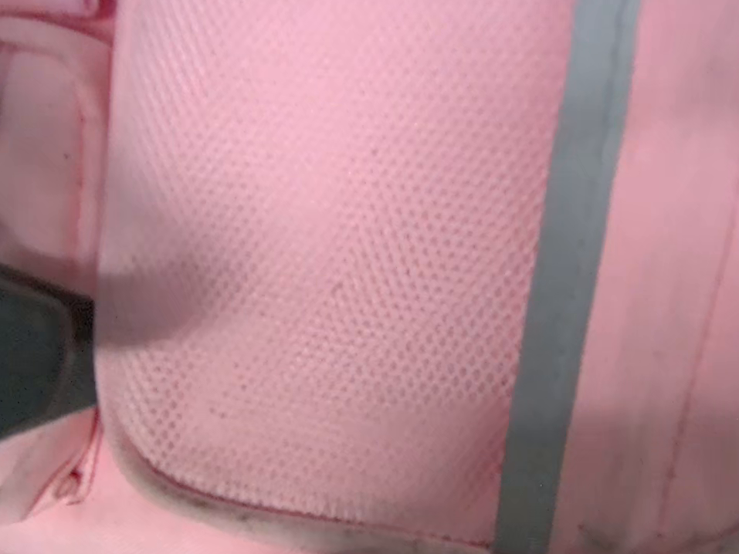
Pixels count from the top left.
**Question:** How far from the camera would you say the point at (286, 378) is (centimetres)?
**Answer:** 10 cm

**Question:** Depth estimate for the point at (281, 140), please. (Unit: centimetres)
**Answer:** 9 cm

**Question:** is the point at (496, 393) further away than 20 cm from cam
Write 1 for yes and 0 for no.
**Answer:** 0

**Question:** Checking: how far is the point at (324, 435) from my camera right now (centimetres)?
**Answer:** 9 cm

**Question:** What's the distance from my viewpoint to the point at (350, 427) (centimetres)?
**Answer:** 9 cm

